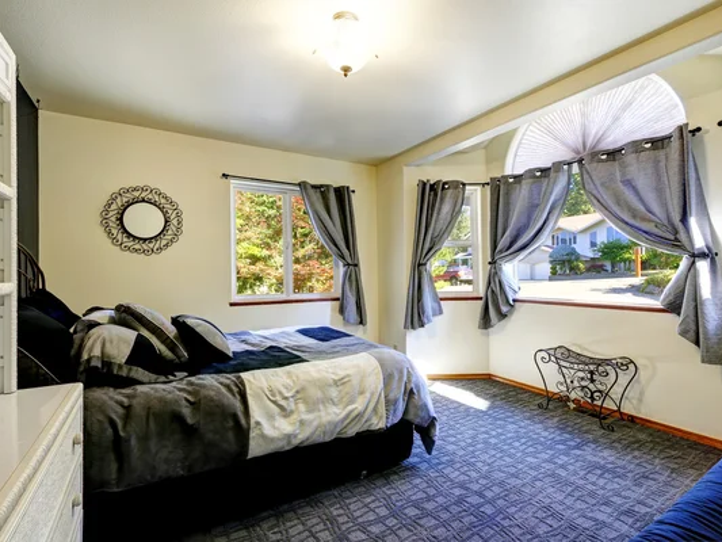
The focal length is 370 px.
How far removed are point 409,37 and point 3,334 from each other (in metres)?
2.29

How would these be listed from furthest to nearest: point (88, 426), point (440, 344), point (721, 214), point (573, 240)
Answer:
point (440, 344), point (573, 240), point (721, 214), point (88, 426)

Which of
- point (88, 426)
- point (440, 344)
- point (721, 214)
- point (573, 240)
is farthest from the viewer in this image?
point (440, 344)

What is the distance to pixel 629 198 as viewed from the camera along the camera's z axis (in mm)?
2885

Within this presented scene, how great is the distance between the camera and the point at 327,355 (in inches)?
92.9

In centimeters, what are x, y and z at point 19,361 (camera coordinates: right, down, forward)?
(-128, 34, 144)

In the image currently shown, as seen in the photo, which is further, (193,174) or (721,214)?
(193,174)

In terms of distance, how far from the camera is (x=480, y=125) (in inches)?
128

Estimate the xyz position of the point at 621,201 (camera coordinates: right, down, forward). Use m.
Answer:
(2.12, -0.57, 2.93)

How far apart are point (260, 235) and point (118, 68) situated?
6.32 ft

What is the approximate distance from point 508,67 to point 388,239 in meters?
2.36

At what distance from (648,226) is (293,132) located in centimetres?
313

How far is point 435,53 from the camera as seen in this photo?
7.47 ft

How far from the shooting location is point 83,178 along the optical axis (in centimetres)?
321

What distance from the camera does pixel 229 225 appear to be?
3.83 metres

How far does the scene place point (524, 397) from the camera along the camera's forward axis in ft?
11.5

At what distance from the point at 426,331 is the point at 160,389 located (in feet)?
9.67

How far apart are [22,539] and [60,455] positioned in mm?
350

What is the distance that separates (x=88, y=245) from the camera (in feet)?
10.6

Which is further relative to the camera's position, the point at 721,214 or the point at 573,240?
the point at 573,240

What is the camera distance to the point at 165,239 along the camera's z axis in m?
3.51

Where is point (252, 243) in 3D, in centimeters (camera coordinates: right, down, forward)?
(-117, -30, 403)

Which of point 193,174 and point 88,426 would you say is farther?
point 193,174
